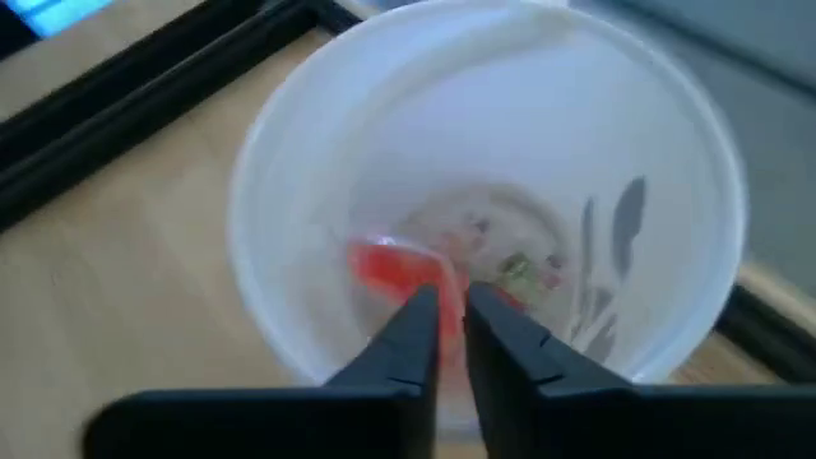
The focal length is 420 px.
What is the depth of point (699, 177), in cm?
11.9
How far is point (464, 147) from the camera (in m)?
0.202
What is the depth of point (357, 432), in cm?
3.5
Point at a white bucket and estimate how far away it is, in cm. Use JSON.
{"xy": [468, 93], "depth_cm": 17.6}
